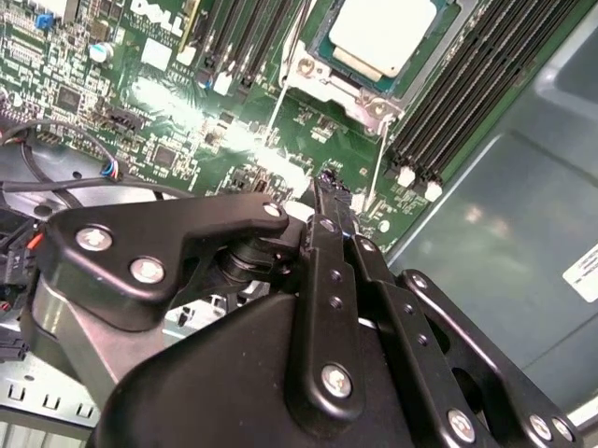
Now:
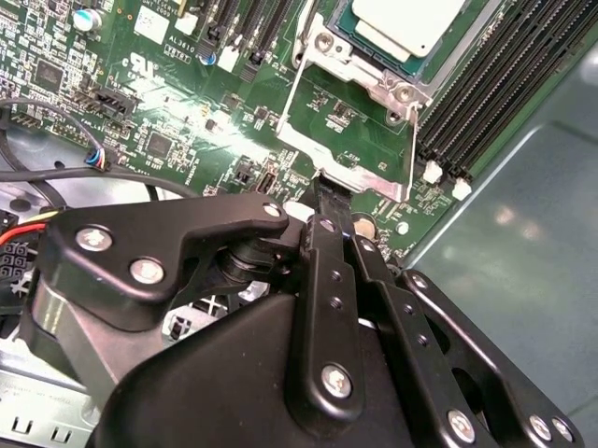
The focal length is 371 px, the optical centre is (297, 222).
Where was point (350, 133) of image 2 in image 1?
[333, 142]
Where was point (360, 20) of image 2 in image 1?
[336, 46]
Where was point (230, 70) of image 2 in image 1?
[225, 92]
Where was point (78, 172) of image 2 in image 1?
[95, 181]
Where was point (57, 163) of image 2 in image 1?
[75, 173]
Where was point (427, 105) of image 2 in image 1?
[400, 117]
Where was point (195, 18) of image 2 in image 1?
[194, 49]
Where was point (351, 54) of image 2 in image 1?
[331, 75]
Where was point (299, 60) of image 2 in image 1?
[285, 81]
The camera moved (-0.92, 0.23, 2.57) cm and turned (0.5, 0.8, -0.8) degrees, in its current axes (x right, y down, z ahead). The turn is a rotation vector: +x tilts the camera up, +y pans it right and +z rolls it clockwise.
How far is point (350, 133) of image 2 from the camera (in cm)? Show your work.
Match in image 1: (333, 142)
Lens distortion: small
With the camera's turn undone = (333, 142) rotated by (-0.5, -0.8, 0.8) degrees = (329, 146)
Disparity in x = 329 − 350 = -21 px
Pixels from centre = 329 − 297 = 32 px
Depth = (focal length × move right − pixels from centre × move ahead) ÷ disparity = (371 × (-0.92) − 32 × 2.57) ÷ (-21) = (-341.32 − 82.24) ÷ (-21) = -423.56 ÷ (-21) = 20.2 cm
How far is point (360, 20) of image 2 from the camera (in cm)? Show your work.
Match in image 1: (336, 46)
Lens distortion: small
With the camera's turn undone = (336, 46) rotated by (-0.5, -0.8, 0.8) degrees = (333, 51)
Disparity in y = 51 − 20 = 31 px
Pixels from centre = 51 − 222 = -171 px
Depth = (focal length × move down − pixels from centre × move ahead) ÷ disparity = (371 × 0.23 − (-171) × 2.57) ÷ 31 = (85.33 − (-439.47)) ÷ 31 = 524.8 ÷ 31 = 16.9 cm
